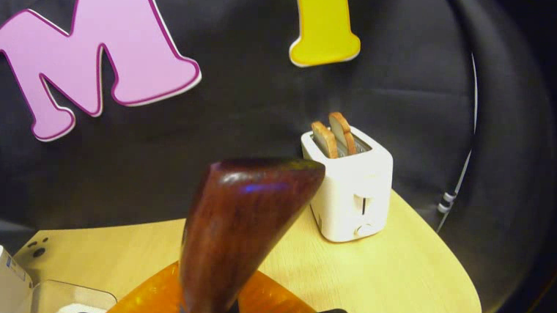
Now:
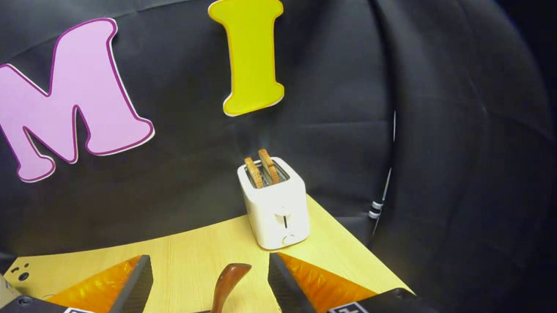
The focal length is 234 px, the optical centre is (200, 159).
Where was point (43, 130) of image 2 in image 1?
[62, 76]
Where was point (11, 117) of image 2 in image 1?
[27, 65]
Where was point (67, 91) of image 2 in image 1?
[92, 28]
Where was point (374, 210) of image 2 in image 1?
[445, 202]
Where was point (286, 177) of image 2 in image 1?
[365, 147]
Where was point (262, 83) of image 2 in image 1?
[335, 32]
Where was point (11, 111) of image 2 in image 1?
[27, 58]
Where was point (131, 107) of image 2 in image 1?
[172, 44]
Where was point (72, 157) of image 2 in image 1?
[95, 109]
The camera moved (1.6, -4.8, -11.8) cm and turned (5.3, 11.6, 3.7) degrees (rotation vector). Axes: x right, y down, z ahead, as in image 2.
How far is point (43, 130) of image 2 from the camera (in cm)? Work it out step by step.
In image 1: (62, 76)
Lens distortion: too large to triangulate
Depth ≈ 42.2 cm
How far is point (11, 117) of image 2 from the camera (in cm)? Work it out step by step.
In image 1: (27, 65)
Lens distortion: too large to triangulate
Depth ≈ 38.5 cm
